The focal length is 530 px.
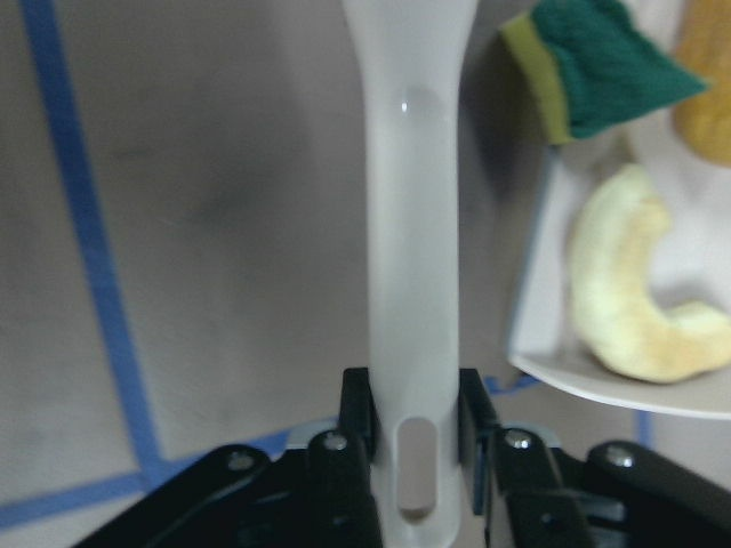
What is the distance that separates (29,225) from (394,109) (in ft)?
0.465

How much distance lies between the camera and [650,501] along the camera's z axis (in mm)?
98

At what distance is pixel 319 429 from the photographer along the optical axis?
11.9 centimetres

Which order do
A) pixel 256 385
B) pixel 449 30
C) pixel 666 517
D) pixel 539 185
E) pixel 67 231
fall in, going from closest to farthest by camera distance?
1. pixel 666 517
2. pixel 449 30
3. pixel 67 231
4. pixel 256 385
5. pixel 539 185

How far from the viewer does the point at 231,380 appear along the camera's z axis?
22.2 cm

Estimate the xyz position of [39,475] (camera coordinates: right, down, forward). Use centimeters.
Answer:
(-12.7, 7.7, 20.1)

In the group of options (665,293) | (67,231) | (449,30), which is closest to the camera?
(449,30)

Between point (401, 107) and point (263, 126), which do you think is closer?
point (401, 107)

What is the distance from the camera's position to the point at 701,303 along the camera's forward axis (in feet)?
1.029

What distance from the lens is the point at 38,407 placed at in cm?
19.7

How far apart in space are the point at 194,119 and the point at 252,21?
0.044m

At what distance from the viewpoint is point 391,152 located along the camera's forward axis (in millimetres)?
128

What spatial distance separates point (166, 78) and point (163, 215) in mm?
50

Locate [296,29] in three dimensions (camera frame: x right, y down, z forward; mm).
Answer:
(-31, -95, 209)

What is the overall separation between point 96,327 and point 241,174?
80mm

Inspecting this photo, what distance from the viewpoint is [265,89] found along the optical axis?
0.208 metres

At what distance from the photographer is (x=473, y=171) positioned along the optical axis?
0.246 m

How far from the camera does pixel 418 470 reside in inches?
5.44

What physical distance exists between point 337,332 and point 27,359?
0.386 feet

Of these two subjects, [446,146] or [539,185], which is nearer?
[446,146]

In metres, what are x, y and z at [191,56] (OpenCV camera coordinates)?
(-0.068, -0.080, 0.197)

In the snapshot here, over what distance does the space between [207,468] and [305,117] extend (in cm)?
15.2
